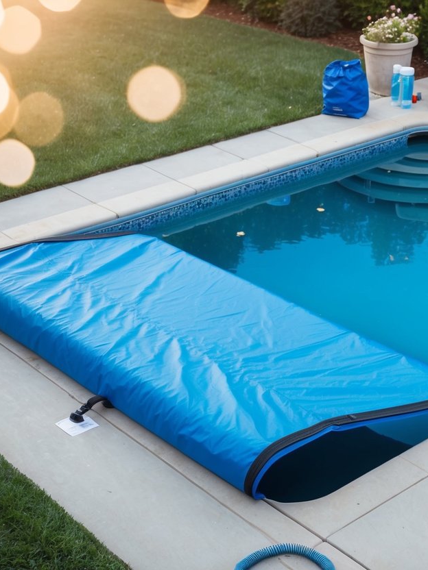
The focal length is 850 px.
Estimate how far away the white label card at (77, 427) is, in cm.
473.8
